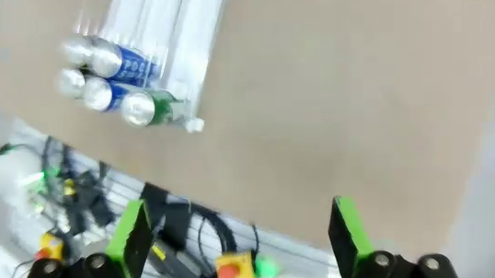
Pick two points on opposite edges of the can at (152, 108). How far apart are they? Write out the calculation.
Real size ~ 4.6 cm
Endpoints: (151, 90), (154, 124)
Size in the image = sqrt((154 - 151)**2 + (124 - 90)**2) = 34 px
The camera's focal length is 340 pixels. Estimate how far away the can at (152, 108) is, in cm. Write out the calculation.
Depth = focal length * real size / size in the image = 340 * 4.6 / 34 = 46.0 cm
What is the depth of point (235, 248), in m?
0.706
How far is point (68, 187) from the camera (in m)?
0.786
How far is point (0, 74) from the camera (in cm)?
69.4
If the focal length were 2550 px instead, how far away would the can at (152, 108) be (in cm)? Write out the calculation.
Depth = focal length * real size / size in the image = 2550 * 4.6 / 34 = 345.0 cm
